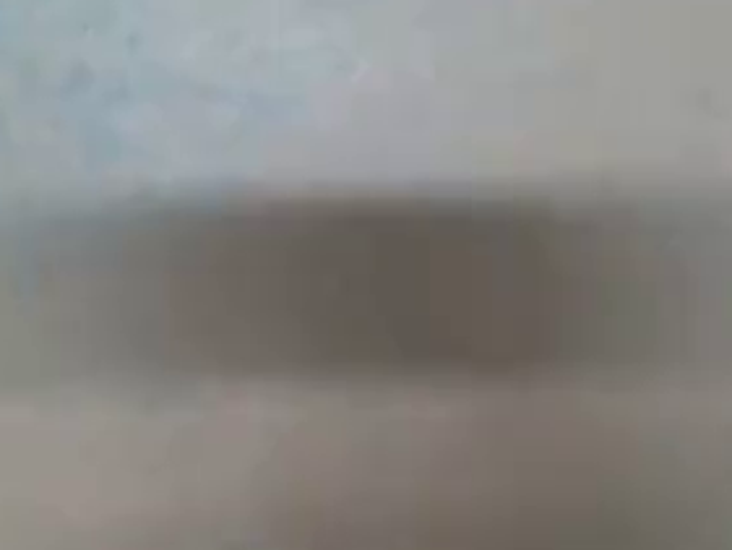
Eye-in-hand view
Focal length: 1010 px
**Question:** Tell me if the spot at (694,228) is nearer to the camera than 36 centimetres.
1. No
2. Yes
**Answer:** 2.

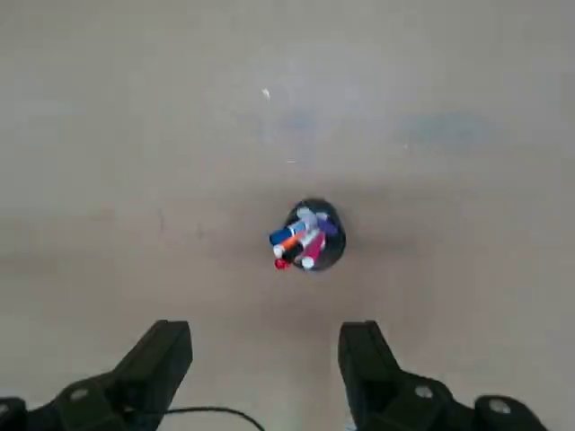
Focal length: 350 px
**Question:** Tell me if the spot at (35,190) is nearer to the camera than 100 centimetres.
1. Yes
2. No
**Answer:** 1.

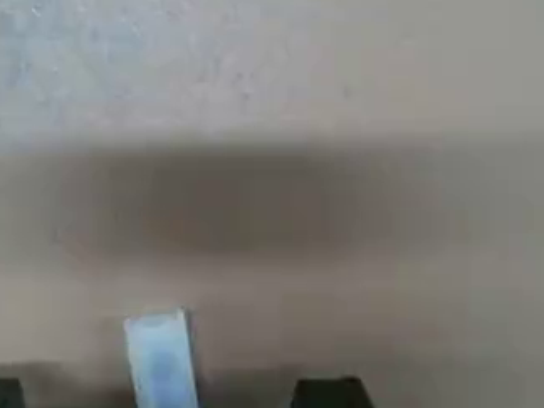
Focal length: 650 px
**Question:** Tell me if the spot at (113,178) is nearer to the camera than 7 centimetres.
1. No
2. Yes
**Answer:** 1.

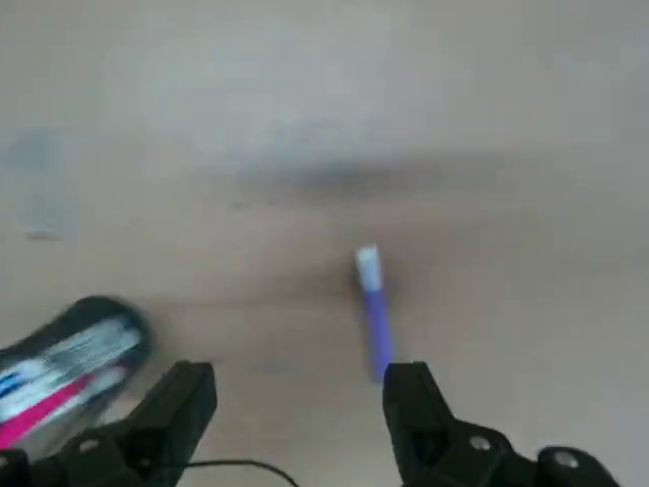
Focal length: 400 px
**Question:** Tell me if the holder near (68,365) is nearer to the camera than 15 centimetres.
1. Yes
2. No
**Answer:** 2.

